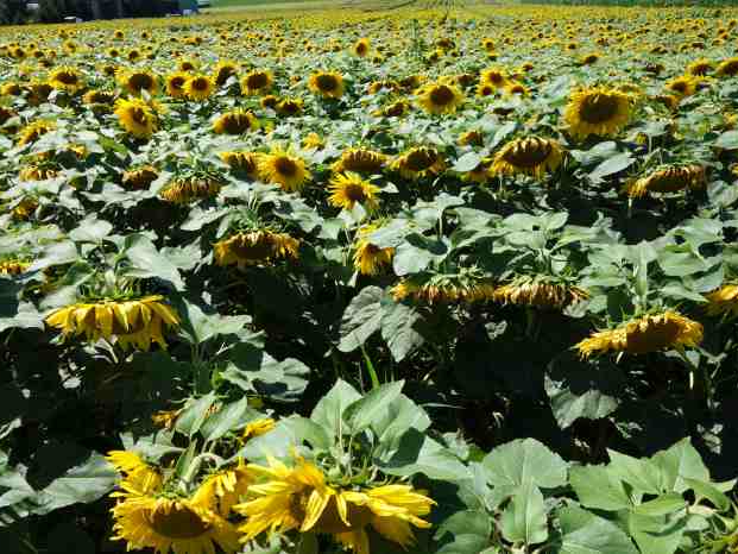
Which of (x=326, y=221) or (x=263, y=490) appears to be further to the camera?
(x=326, y=221)

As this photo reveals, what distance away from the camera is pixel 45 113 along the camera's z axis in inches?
142

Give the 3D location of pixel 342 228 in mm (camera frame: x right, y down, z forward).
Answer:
(-100, -184, 2217)

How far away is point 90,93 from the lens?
4486 millimetres

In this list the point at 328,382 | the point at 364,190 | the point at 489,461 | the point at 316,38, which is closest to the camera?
the point at 489,461

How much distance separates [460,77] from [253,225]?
11.9 feet

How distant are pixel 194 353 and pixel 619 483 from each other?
92cm

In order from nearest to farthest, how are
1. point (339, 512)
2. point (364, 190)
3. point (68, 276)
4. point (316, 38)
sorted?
point (339, 512) → point (68, 276) → point (364, 190) → point (316, 38)

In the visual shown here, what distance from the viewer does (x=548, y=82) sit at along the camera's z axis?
15.3 ft

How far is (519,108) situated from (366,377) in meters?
1.64

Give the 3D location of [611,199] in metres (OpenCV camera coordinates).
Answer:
(1.19, -0.38, 2.88)

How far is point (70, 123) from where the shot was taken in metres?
3.18

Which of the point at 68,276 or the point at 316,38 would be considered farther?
the point at 316,38

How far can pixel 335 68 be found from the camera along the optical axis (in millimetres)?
5768

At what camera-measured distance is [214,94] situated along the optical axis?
4.90 m

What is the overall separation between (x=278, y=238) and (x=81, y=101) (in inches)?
156

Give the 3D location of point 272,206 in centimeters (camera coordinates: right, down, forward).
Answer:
(-41, -30, 244)

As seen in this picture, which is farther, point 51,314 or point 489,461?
point 51,314

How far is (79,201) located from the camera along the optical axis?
95.1 inches

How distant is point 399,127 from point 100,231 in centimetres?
178

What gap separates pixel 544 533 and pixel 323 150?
7.44 feet

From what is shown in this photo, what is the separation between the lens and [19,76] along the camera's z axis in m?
5.93

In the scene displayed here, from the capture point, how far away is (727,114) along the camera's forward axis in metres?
3.73
